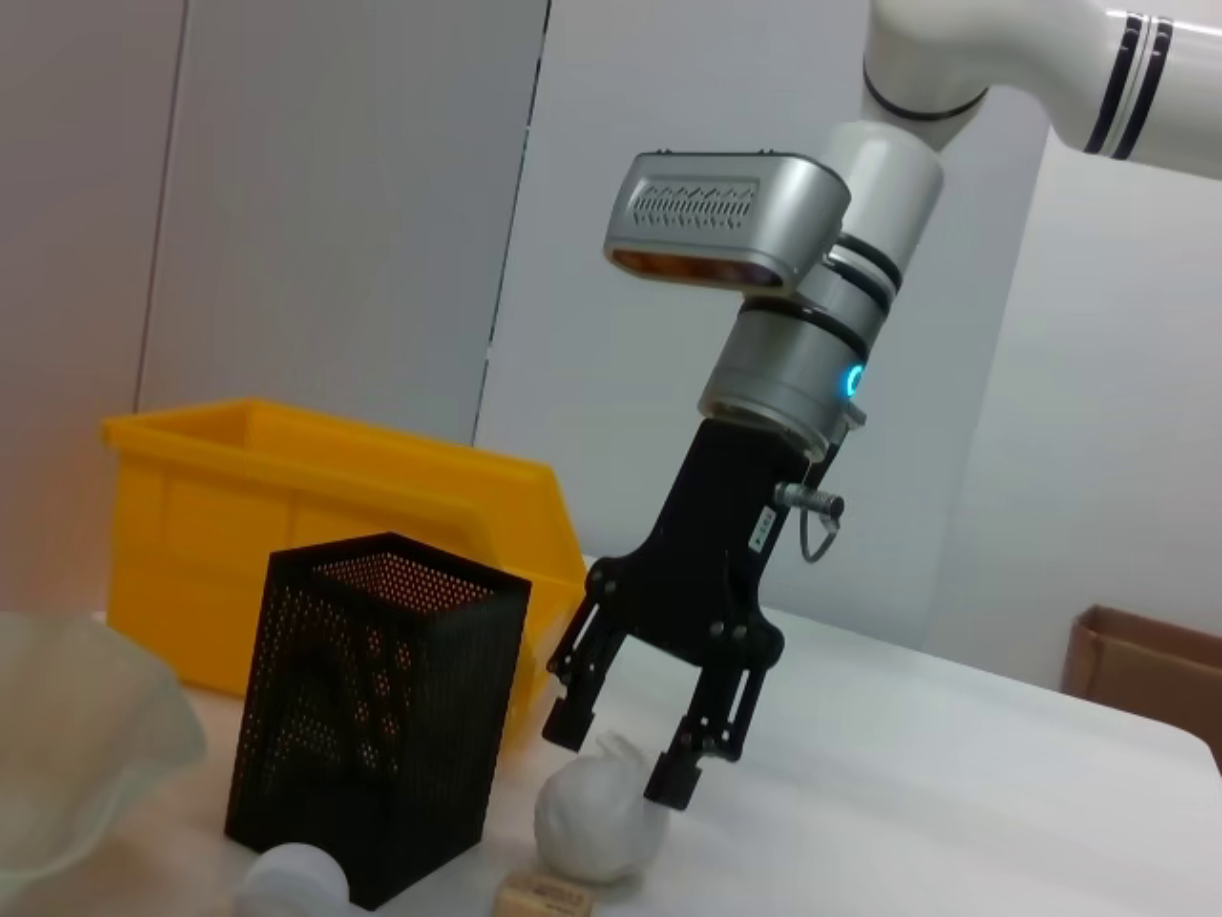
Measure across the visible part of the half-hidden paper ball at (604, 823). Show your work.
Actual size: about 5.0 cm
Opposite edges: (562, 768), (642, 873)
Apparent size = sqrt((642 - 562)^2 + (873 - 768)^2) = 132 px
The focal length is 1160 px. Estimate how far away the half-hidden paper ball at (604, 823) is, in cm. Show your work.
Depth = focal length * actual size / apparent size = 1160 * 5.0 / 132 = 43.9 cm
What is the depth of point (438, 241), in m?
0.884
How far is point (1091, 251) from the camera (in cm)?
232.0
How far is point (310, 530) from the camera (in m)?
0.533
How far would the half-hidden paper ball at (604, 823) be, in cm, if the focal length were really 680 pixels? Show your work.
Depth = focal length * actual size / apparent size = 680 * 5.0 / 132 = 25.8 cm
